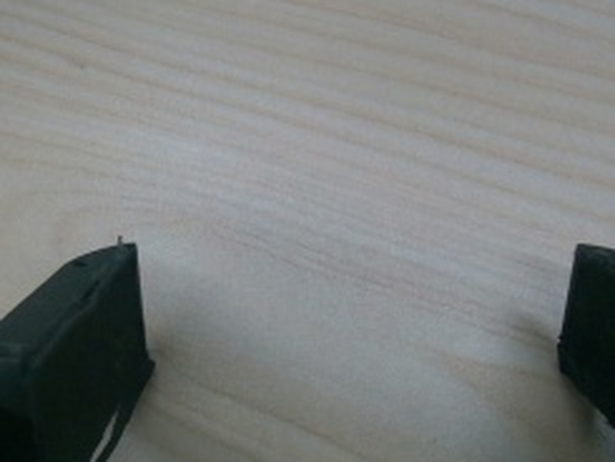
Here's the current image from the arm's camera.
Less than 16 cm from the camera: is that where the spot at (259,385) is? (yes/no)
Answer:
Yes
